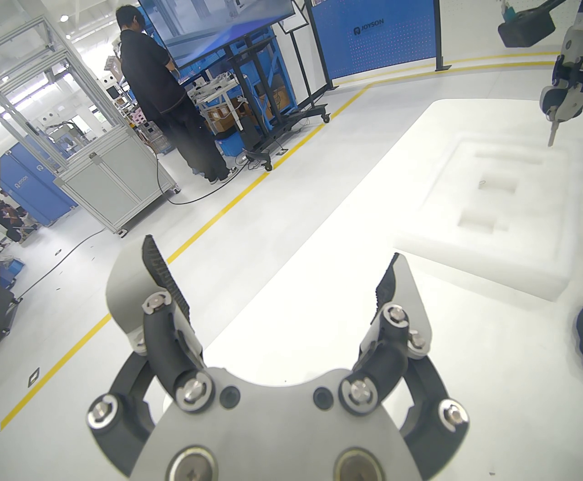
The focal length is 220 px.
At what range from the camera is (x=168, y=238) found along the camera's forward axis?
2.083 metres

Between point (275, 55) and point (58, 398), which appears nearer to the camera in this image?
point (58, 398)

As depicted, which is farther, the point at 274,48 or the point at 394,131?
the point at 274,48

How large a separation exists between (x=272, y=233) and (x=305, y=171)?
2.518 feet

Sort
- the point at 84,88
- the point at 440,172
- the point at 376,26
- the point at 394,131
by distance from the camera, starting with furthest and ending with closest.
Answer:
the point at 376,26 → the point at 84,88 → the point at 394,131 → the point at 440,172

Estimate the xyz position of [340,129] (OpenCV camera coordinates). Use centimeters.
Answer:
(64.6, -121.9, 226.2)

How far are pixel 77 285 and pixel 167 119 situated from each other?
196.7cm

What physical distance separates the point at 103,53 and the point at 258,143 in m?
5.158

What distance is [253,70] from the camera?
97.32 inches

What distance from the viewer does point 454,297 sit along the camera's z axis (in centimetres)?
27.2

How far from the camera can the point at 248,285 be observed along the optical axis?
50.37 inches

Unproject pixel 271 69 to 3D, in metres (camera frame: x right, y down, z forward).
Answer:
(-0.092, -2.180, 2.633)

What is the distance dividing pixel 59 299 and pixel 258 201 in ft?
7.734

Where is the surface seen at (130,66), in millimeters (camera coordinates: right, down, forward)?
(-1256, -1516, 1728)

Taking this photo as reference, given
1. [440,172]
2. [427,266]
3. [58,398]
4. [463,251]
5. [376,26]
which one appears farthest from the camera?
[376,26]

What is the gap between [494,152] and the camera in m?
0.365

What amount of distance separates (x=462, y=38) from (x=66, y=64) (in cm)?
414.0

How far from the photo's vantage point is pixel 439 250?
296 mm

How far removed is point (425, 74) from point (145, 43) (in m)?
2.973

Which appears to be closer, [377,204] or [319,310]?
[319,310]

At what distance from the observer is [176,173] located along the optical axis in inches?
141.18

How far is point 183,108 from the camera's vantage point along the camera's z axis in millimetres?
2006

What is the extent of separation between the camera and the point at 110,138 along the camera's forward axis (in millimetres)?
2276
